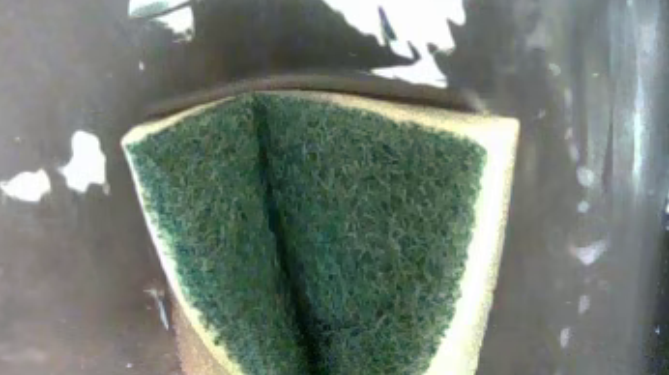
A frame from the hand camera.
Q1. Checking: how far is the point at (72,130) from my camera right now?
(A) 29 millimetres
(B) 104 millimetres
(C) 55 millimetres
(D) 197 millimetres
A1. (B) 104 millimetres

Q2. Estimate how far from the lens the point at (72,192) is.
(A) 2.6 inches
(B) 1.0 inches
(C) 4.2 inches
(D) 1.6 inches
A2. (C) 4.2 inches

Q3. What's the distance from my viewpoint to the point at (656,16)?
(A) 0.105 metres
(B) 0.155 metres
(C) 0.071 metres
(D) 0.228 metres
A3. (A) 0.105 metres

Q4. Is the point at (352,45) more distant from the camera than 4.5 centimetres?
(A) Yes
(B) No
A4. (A) Yes

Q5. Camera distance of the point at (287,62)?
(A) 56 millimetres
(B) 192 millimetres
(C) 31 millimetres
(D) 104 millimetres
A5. (D) 104 millimetres

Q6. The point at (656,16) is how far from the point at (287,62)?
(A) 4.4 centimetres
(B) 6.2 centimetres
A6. (B) 6.2 centimetres

